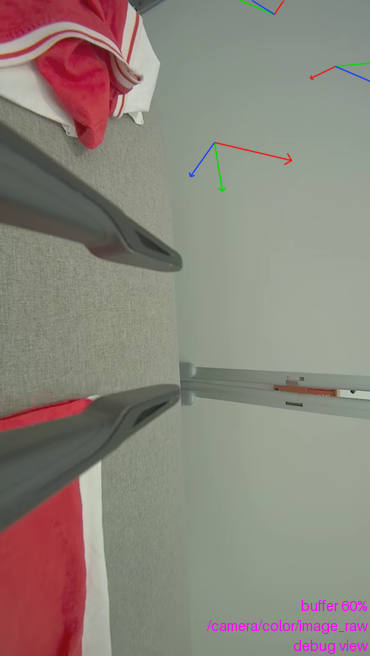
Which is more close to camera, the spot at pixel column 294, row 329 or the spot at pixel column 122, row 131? The spot at pixel column 122, row 131
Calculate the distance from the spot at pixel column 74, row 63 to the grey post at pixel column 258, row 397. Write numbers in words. Twenty-five inches
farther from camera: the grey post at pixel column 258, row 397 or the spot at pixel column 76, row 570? The grey post at pixel column 258, row 397
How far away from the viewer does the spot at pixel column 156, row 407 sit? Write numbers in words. Four inches
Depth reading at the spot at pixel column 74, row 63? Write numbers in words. Eight inches
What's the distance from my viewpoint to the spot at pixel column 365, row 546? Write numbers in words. Twenty-two inches
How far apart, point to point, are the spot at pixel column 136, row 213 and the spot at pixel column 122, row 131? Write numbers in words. Four inches
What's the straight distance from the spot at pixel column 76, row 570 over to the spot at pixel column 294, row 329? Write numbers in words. Twenty-one inches
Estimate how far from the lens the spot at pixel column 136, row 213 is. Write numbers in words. Thirteen inches
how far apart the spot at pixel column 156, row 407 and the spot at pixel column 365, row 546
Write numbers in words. Twenty-nine inches
